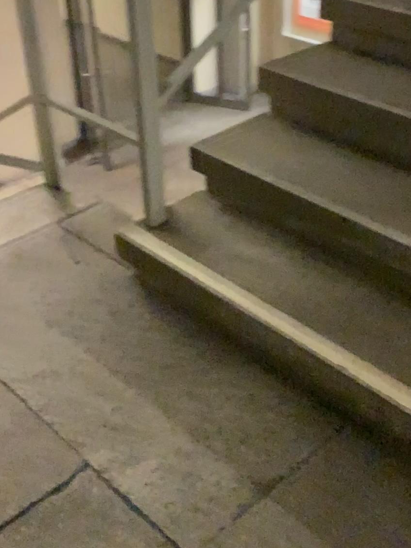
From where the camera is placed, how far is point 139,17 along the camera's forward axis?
1.82 meters

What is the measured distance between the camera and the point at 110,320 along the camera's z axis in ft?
6.86

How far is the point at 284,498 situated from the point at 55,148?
141 cm

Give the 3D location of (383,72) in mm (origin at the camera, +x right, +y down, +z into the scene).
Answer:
(526, -594, 2240)

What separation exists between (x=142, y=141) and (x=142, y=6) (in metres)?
0.36

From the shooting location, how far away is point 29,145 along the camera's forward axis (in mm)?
3094

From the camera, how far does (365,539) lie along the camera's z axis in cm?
153

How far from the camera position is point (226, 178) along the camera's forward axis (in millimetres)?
2170

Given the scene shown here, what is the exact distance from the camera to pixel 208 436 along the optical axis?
175 centimetres

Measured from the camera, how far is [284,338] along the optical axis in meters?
1.79

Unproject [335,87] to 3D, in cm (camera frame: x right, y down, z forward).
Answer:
(36, -52, 213)

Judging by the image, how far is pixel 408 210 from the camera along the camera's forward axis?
1.89 metres

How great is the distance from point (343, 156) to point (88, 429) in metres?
1.00

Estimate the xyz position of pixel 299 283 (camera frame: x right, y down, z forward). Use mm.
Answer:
(231, 24, 1924)

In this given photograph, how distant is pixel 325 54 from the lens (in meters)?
2.40

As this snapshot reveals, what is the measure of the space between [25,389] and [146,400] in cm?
29

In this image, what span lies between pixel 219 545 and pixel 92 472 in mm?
321
